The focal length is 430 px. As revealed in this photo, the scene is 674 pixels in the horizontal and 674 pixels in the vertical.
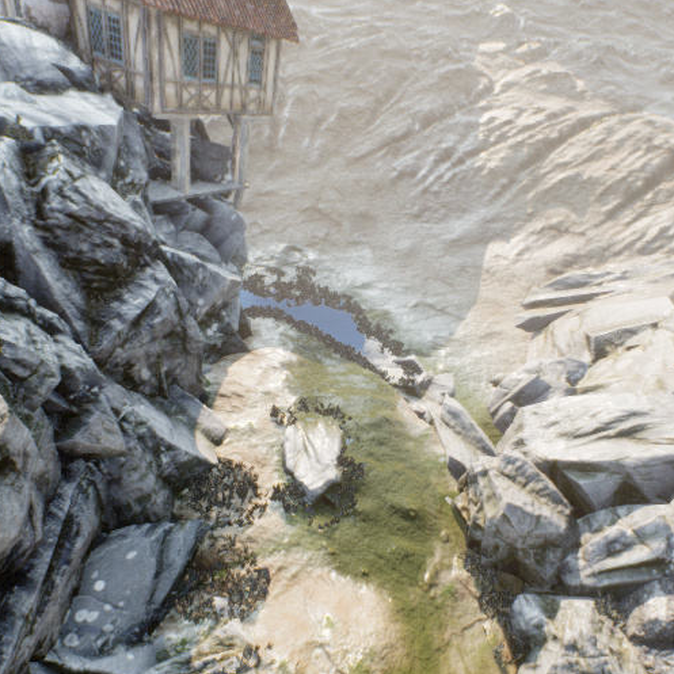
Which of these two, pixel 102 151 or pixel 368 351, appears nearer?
pixel 102 151

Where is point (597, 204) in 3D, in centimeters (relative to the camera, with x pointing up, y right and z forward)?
(1061, 2097, 3355)

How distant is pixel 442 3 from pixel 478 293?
5607 cm

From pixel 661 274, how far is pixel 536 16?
2187 inches

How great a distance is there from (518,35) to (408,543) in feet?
222

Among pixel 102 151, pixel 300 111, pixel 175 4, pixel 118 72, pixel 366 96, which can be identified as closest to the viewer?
pixel 102 151

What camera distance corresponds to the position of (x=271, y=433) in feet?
49.4

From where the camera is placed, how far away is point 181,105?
16.4m

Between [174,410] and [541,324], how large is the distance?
69.9ft

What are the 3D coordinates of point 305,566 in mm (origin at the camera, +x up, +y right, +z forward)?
(-6085, -784, 11364)

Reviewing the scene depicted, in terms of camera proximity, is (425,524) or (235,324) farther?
(235,324)

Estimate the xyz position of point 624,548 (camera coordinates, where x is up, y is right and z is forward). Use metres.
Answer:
(-6.08, 8.26, 11.55)

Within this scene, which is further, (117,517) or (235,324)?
(235,324)

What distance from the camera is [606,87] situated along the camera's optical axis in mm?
48119

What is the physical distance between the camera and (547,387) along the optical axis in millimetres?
19393

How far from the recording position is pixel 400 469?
15353 mm

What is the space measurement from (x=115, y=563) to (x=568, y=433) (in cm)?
1431

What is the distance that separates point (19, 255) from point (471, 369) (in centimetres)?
1947

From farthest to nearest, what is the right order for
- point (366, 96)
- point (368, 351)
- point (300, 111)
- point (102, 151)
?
point (366, 96)
point (300, 111)
point (368, 351)
point (102, 151)

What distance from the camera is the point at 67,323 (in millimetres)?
9846

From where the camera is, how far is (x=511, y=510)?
12.2m

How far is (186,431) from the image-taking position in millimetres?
12726

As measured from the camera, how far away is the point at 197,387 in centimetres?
1494
